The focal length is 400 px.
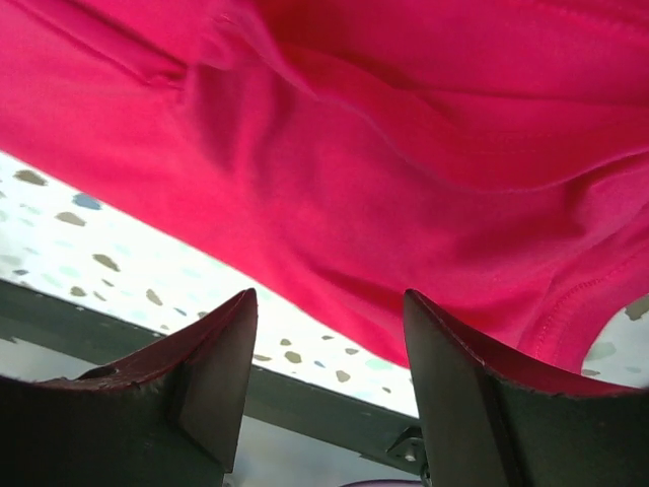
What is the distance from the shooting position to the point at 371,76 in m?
0.125

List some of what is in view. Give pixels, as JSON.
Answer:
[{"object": "pink cloth", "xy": [406, 152]}]

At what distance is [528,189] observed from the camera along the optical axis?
0.449 feet

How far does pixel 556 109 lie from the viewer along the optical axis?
0.414 feet

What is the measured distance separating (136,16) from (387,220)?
12.0 centimetres

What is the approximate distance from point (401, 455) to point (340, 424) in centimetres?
6.3

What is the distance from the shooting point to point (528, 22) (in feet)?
0.368

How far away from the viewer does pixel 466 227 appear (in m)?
0.166

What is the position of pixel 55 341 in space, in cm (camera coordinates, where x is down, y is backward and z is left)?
(8.9, -38.4, 27.0)

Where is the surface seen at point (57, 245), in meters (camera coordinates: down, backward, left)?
(-0.003, -0.265, 0.185)

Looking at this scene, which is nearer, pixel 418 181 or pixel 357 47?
pixel 357 47

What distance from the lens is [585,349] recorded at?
204 mm

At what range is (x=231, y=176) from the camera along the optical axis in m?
0.170

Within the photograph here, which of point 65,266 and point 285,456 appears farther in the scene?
point 285,456

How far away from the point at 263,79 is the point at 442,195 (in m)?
0.080

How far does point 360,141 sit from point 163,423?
115 millimetres

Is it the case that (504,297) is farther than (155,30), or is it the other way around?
(504,297)

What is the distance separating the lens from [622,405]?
4.1 cm
